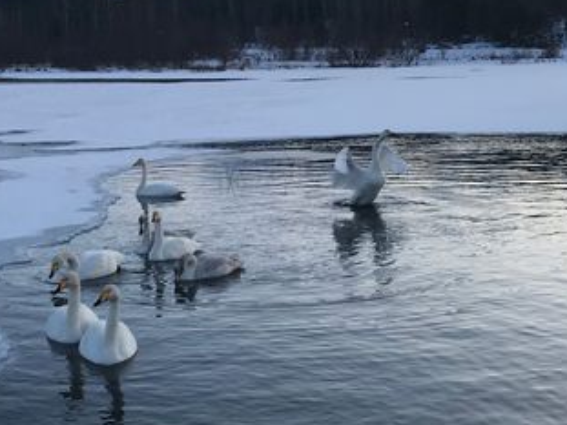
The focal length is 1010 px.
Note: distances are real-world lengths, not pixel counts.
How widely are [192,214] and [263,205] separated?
1465 millimetres

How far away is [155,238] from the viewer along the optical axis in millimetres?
13961

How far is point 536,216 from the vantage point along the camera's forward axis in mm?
16657

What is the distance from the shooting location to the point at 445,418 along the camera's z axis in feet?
26.2

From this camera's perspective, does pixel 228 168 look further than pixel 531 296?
Yes

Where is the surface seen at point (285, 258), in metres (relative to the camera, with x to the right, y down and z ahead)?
(0.03, 0.63, 14.05)

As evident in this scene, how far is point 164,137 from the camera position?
111 feet

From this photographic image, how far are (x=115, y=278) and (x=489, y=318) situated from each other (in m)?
5.09

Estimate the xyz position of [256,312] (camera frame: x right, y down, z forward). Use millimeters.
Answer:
(-301, 1112, 11259)

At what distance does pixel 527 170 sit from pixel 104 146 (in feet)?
46.5

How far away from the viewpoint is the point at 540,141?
1120 inches

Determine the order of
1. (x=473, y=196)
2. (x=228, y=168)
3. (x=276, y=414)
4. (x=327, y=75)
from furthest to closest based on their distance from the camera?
1. (x=327, y=75)
2. (x=228, y=168)
3. (x=473, y=196)
4. (x=276, y=414)

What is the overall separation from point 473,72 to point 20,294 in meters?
65.3

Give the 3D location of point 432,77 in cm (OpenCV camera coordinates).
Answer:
(992, -894, 6693)

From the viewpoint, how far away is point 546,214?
16.8m

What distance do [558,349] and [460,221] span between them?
695 centimetres

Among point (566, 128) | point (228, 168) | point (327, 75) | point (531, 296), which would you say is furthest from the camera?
point (327, 75)

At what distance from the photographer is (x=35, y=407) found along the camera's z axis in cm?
869

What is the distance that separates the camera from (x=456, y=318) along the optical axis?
1081cm

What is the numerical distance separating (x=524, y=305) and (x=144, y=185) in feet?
33.1

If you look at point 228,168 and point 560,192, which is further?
point 228,168

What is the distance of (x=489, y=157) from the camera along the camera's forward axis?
25.2m

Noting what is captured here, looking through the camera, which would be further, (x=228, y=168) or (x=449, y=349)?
(x=228, y=168)
